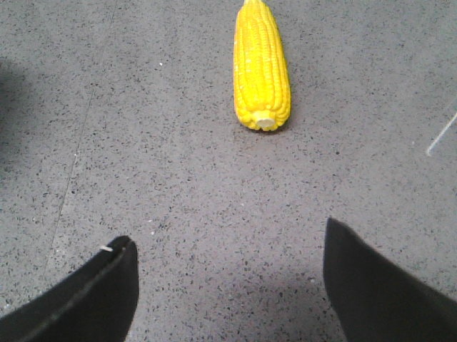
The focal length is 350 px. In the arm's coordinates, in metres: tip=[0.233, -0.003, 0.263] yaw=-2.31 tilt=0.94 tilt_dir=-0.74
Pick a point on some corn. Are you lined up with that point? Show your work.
Corn: pixel (262, 68)
Where the gripper would land if it went straight down: (237, 330)
Offset right in the picture ≈ 0.030 m
Offset up in the picture ≈ 0.209 m
Picture right, in the arm's axes = (cos(yaw), sin(yaw)) = (cos(-2.31), sin(-2.31)) = (-0.674, -0.739)
Picture up, in the arm's axes = (-sin(yaw), cos(yaw)) = (0.739, -0.674)
Move = offset right × picture right + offset up × picture up = 0.030 × (-0.674, -0.739) + 0.209 × (0.739, -0.674) = (0.134, -0.163) m
Goal = tip + move = (0.233, -0.003) + (0.134, -0.163) = (0.367, -0.166) m
Distance to move = √(0.134² + (-0.163)²) = 0.211 m
Lined up (within 0.02 m)? 0.211 ≥ 0.02, so no
